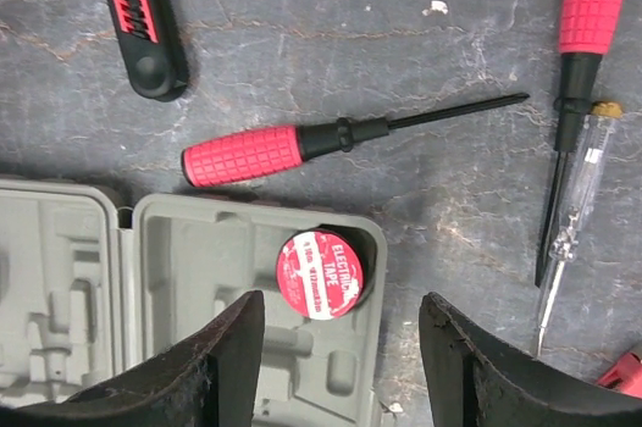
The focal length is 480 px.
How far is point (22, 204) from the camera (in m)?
0.237
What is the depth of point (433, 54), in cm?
21.9
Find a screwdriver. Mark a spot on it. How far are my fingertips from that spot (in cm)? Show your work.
Where the fingertips would meet: at (340, 303), depth ≈ 14.9 cm
Screwdriver: at (258, 153), depth ≈ 21.5 cm
Ahead = object depth - fingertip depth = 21.5 - 14.9 = 6.6 cm
Right of the fingertips ≈ -3.8 cm
Down from the fingertips ≈ -6.0 cm
Straight-line distance = √(ahead² + right² + down²) = √(6.6² + (-3.8)² + (-6.0)²) = 9.7 cm
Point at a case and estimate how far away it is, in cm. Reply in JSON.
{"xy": [73, 294], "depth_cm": 24.4}
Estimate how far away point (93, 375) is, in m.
0.262
